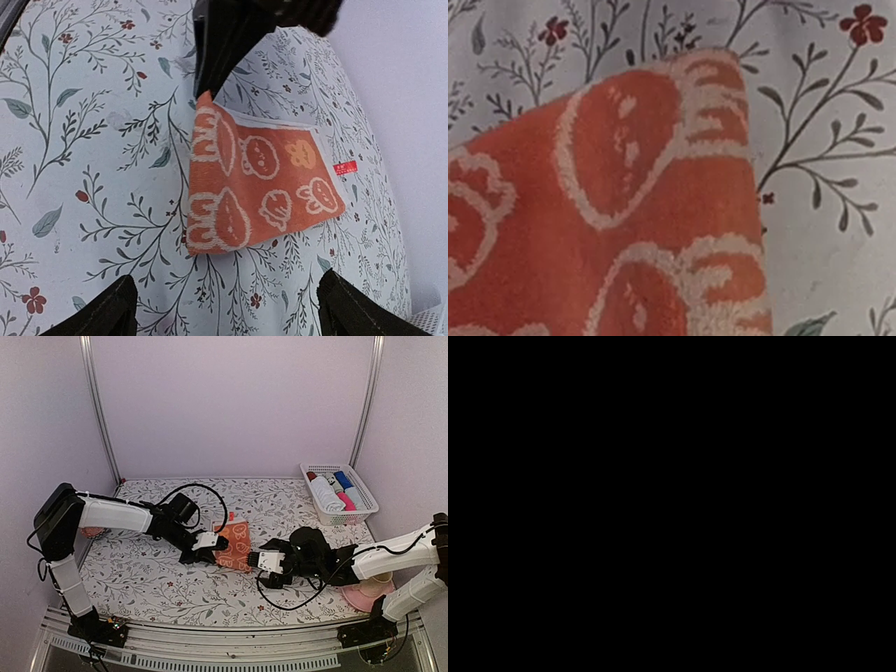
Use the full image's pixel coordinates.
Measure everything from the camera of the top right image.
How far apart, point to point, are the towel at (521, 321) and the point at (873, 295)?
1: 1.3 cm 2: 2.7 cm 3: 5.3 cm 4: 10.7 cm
4

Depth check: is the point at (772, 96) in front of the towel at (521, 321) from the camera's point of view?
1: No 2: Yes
1

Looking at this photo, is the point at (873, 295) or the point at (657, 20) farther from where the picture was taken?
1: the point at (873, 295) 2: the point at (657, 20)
2

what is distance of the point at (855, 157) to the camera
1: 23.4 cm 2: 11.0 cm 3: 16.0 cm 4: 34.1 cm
3

